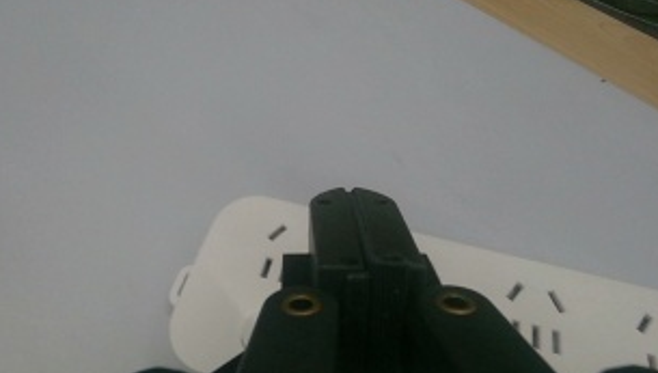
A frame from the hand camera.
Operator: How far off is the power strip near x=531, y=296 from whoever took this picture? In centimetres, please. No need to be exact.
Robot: 16
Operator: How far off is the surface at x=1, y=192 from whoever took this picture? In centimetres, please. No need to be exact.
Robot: 20
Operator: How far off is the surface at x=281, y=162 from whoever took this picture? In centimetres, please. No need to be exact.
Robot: 23
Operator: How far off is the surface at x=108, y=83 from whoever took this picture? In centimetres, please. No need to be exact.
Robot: 25
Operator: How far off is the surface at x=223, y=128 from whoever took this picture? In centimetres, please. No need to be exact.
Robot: 24
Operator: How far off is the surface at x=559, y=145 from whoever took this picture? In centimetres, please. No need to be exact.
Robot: 25
